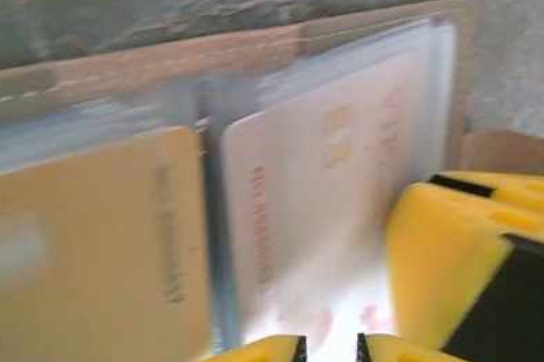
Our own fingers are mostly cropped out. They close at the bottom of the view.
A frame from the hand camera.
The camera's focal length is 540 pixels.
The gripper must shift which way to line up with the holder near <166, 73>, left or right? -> Left
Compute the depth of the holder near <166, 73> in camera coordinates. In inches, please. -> 3.4 in
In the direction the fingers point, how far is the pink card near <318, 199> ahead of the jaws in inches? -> 0.9 in
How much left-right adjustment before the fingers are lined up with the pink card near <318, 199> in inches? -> Left 0.1 in
